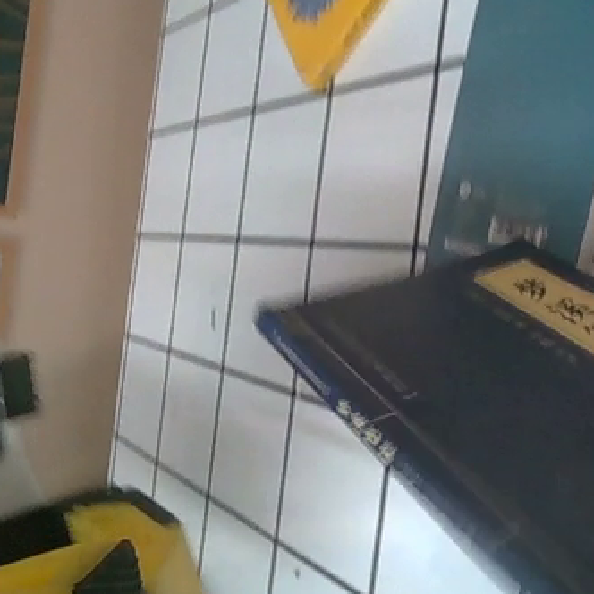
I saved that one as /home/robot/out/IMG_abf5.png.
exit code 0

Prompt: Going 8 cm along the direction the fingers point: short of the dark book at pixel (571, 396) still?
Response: yes

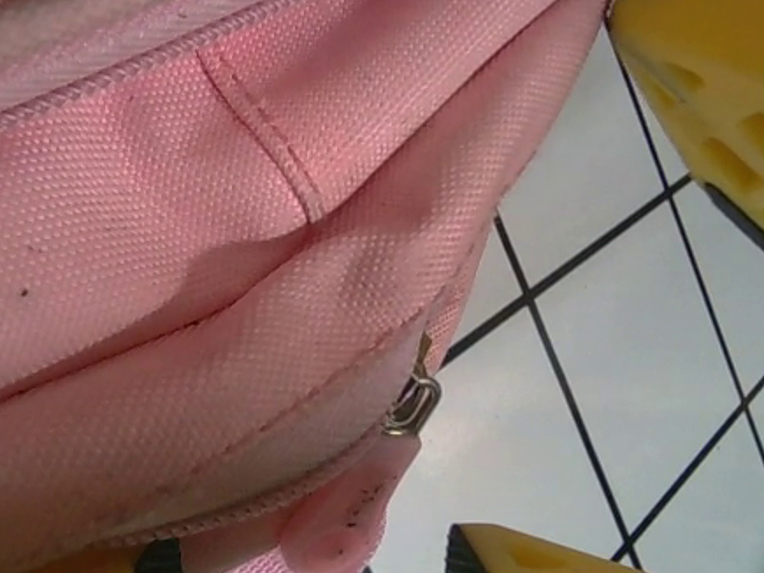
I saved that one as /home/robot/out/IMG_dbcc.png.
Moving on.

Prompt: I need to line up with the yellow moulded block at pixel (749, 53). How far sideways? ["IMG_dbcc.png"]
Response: right by 4.9 cm

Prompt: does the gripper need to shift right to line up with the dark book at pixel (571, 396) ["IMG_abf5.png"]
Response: yes

